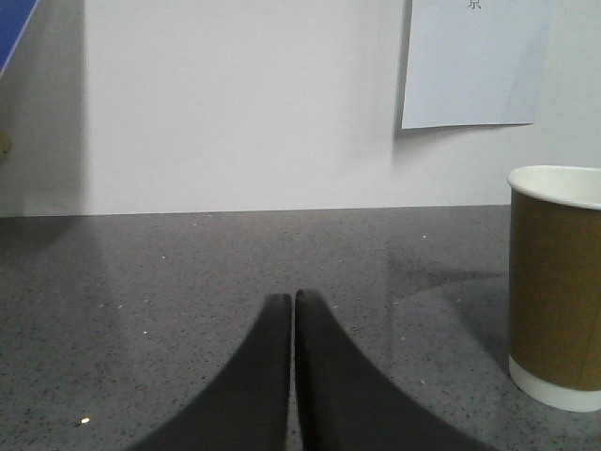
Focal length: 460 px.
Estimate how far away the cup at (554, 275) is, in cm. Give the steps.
Real size ≈ 15.2 cm
Edges: (554, 166), (554, 408)
Size in the image = 408 - 166 = 242 px
Distance from the camera = focal length · real size / size in the image = 460 · 15.2 / 242 = 28.9 cm
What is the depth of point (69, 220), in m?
0.633
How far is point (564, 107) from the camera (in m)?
0.614
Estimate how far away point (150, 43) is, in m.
0.591
